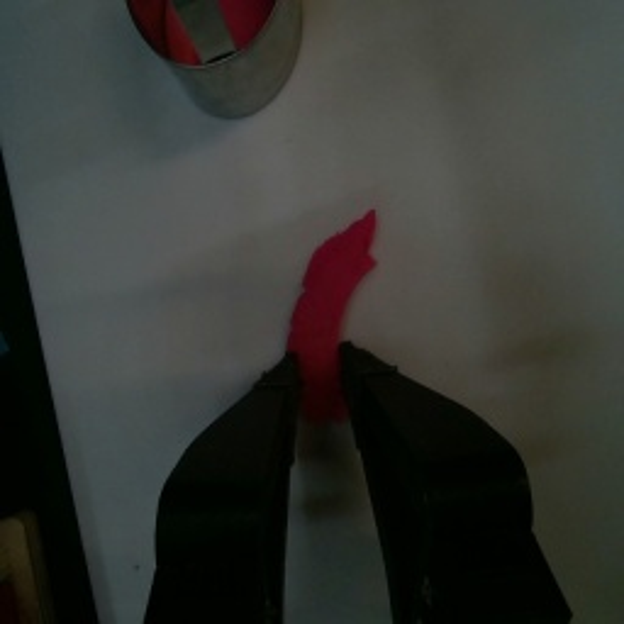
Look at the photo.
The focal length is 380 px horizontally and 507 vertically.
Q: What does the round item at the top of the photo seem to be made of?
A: It seems to be made of a silvery metal.
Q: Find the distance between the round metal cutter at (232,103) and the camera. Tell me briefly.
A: Looks like 12.4 cm.
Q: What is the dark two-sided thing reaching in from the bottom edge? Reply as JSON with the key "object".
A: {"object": "gripper fingers"}
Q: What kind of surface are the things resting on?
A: A flat, plain white surface
